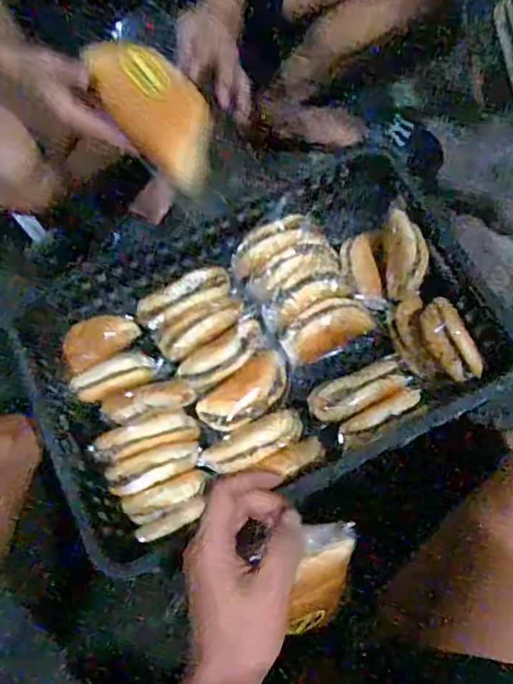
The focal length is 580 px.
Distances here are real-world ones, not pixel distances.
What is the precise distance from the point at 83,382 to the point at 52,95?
37.5 centimetres

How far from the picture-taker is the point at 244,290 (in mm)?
960

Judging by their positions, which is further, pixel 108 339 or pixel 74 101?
pixel 108 339

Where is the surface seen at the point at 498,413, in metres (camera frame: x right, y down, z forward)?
(0.329, 0.097, 0.767)

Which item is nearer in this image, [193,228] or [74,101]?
[74,101]

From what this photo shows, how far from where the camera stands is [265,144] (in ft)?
3.030

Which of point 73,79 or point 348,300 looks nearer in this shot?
point 73,79

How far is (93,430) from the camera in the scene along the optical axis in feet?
2.861

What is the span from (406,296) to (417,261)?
5.3 cm

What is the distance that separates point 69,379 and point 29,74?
0.393 metres

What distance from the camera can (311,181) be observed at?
969 millimetres

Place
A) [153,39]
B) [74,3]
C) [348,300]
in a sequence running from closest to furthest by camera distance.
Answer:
[74,3]
[153,39]
[348,300]

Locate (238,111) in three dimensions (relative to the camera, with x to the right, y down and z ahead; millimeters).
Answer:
(-22, -327, 881)

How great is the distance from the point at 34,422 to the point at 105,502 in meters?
0.158

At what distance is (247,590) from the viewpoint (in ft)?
1.129

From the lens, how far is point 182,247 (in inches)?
37.31

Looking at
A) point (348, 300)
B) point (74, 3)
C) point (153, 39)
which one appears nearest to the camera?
point (74, 3)

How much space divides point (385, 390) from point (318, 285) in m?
0.189

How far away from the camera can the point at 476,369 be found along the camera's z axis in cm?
79.8

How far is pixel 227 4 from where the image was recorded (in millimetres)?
804

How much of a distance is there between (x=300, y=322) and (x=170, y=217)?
0.839ft

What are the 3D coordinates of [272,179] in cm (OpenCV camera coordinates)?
(2.7, -24.8, 93.6)

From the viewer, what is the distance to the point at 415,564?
0.560 m
